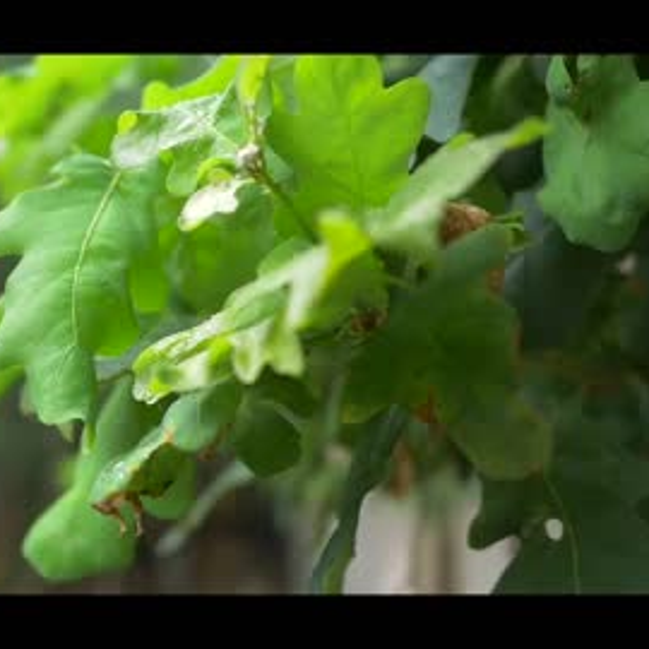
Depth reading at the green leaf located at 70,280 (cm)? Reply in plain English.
The green leaf located at 70,280 sits about 59.1 centimeters away.
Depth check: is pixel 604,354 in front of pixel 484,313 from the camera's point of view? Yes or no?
no
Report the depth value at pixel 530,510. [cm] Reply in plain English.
It's 64.4 centimeters away.
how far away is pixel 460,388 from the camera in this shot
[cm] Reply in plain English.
Depth: 51.9 centimeters.
